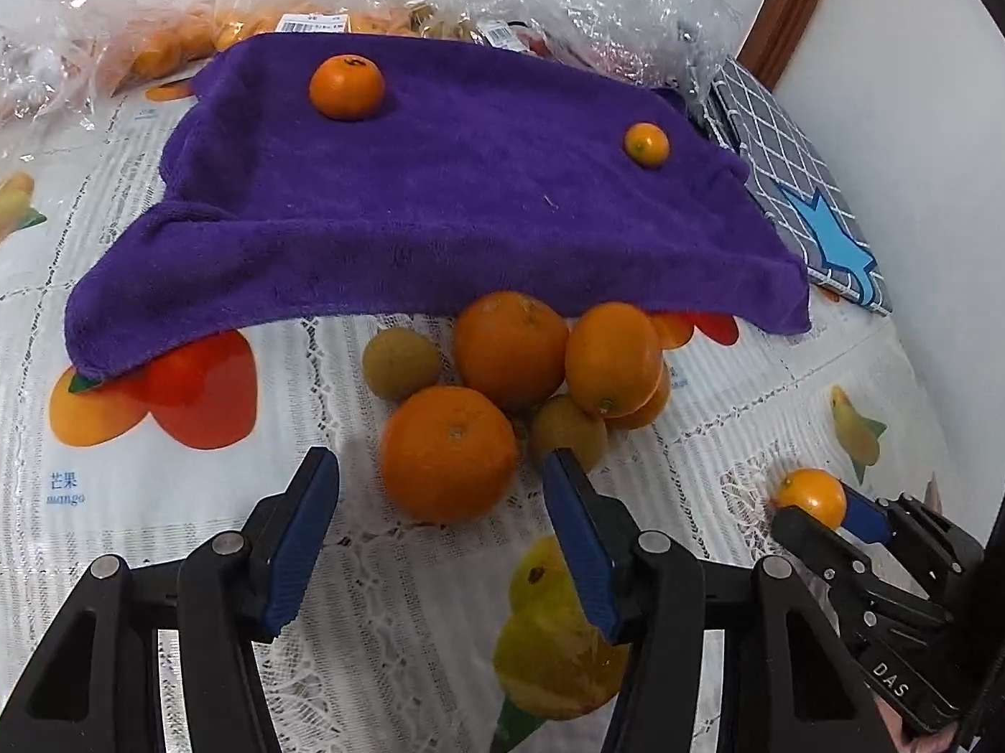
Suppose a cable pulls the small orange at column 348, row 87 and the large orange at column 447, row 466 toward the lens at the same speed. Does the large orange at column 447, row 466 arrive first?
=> yes
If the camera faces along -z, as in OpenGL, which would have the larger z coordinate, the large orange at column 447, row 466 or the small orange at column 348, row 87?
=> the large orange
